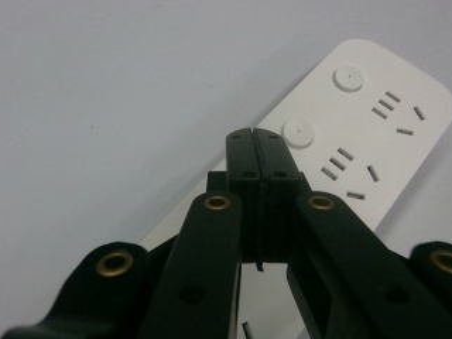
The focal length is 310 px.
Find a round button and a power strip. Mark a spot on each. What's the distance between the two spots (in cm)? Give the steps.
Round button: pixel (348, 76), depth ≈ 15.6 cm
Power strip: pixel (362, 119), depth ≈ 14.9 cm
Difference in the image plane ≈ 2.3 cm
Depth difference = 15.6 − 14.9 = 0.7 cm
Distance = √(difference in the image plane² + depth difference²) = √(2.3² + 0.7²) = 2.4 cm
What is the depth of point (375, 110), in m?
0.151
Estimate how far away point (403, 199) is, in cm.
16.4
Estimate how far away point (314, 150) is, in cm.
14.3
